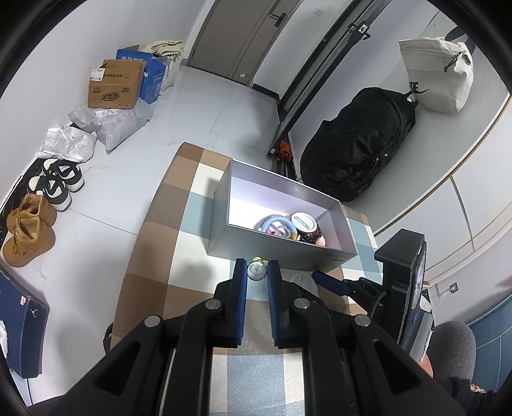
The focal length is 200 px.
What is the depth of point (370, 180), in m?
0.53
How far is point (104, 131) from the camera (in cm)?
61.6
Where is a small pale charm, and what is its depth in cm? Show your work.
Pixel: (256, 270)
Opposite edges: (256, 281), (258, 257)
Span in pixels = √((258 - 256)² + (281 - 257)²) = 24 px
Actual span ≈ 1.6 cm
Distance from the camera = focal length · actual span / span in pixels = 200 · 1.6 / 24 = 13.3 cm
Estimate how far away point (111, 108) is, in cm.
65.2
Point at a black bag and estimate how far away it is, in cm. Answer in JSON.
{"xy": [362, 147], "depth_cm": 46.8}
